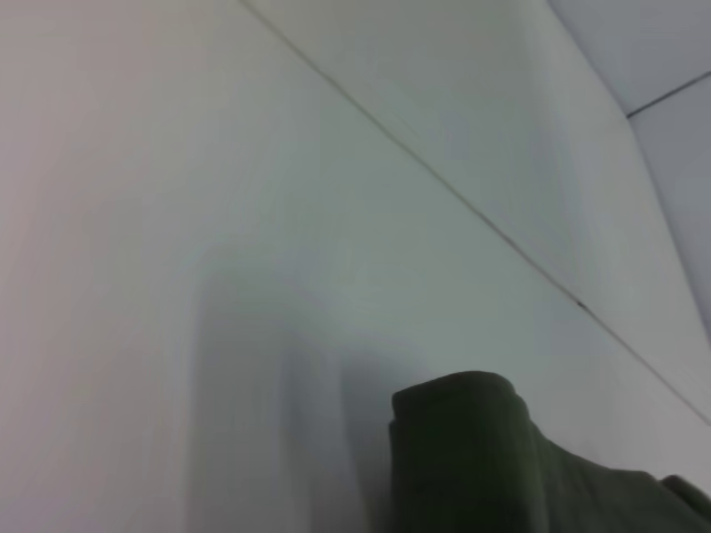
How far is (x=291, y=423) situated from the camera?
219 mm

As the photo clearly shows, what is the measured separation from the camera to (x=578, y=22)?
96.0cm

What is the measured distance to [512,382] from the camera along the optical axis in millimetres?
367

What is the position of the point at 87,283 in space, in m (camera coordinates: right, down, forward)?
(-0.069, 0.004, 0.180)

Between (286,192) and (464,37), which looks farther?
(464,37)

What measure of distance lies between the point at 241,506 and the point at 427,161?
25.5 centimetres

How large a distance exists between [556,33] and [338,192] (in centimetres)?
71.3

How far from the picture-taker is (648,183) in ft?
3.285

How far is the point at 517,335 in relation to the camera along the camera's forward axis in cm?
39.8

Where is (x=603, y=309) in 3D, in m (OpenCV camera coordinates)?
(0.213, 0.032, 0.567)

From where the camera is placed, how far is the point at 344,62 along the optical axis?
36.3 centimetres

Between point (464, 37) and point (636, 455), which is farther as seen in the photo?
point (464, 37)

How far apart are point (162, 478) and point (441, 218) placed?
246mm

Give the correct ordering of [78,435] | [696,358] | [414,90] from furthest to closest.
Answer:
1. [696,358]
2. [414,90]
3. [78,435]

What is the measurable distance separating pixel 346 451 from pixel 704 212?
891mm

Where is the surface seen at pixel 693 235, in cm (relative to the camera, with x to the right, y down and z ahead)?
(48.3, -4.8, 95.5)

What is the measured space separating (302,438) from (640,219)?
0.745 metres

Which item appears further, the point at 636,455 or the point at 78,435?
the point at 636,455

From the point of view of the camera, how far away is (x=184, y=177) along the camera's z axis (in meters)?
0.228

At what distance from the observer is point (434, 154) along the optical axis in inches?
16.18

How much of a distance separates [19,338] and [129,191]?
0.062 meters

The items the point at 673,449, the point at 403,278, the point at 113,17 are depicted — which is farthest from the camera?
the point at 673,449

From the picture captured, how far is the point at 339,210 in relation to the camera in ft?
0.979
